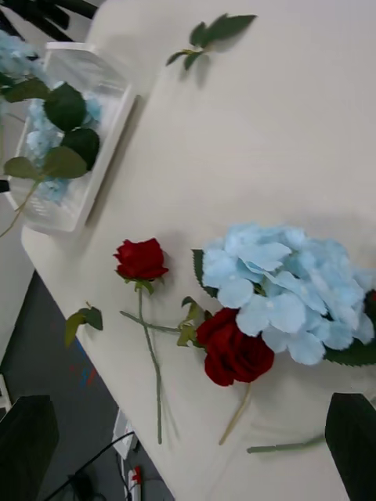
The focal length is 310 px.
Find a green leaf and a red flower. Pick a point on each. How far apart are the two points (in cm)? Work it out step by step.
Green leaf: pixel (64, 106), depth ≈ 65.9 cm
Red flower: pixel (229, 354), depth ≈ 31.7 cm
Offset across the image ≈ 51.7 cm
Depth offset = 65.9 - 31.7 = 34.2 cm
Distance = √(offset across the image² + depth offset²) = √(51.7² + 34.2²) = 62.0 cm
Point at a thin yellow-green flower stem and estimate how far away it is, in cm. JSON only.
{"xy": [158, 378], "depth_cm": 47.5}
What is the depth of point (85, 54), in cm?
57.3
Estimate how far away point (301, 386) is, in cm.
33.3
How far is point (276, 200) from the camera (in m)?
0.385
